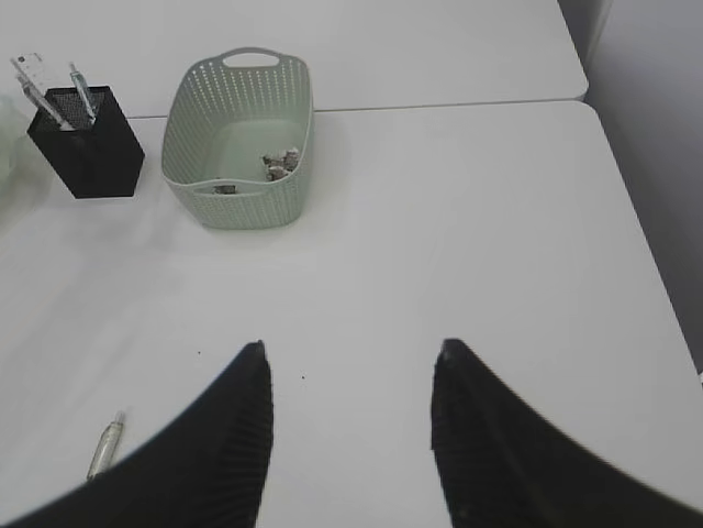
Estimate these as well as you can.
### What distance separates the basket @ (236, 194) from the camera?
The depth is 549 millimeters.

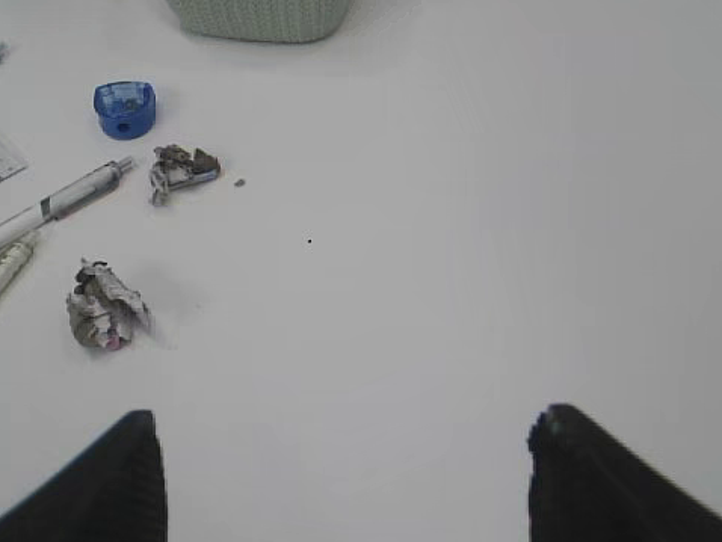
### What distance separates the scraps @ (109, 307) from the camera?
The depth is 375 millimeters.

